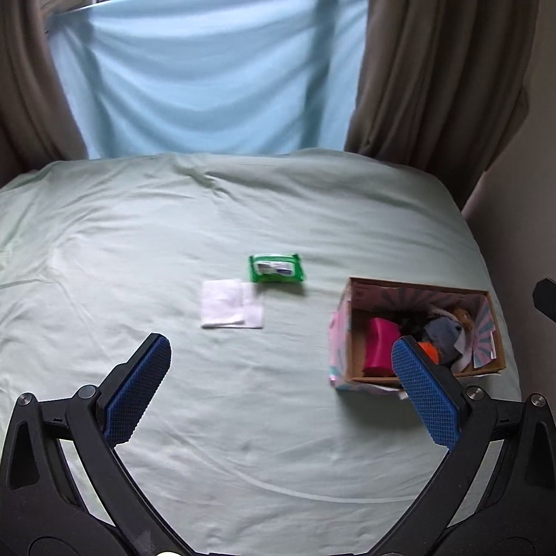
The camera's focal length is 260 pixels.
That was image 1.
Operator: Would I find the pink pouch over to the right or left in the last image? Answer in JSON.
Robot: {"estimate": "right"}
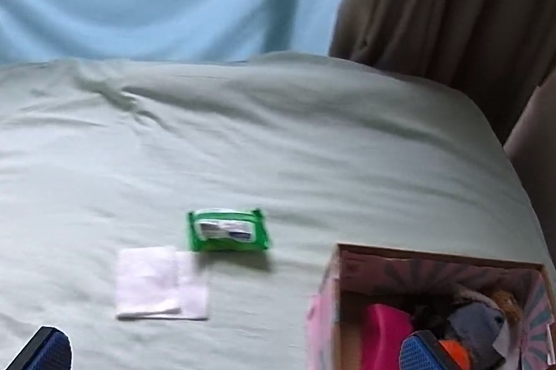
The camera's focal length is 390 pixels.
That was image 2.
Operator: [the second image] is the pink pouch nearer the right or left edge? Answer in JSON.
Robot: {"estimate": "right"}
